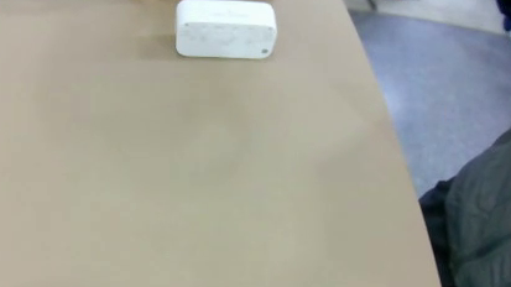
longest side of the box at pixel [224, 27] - 13.6 cm
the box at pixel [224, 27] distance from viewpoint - 57.3 cm
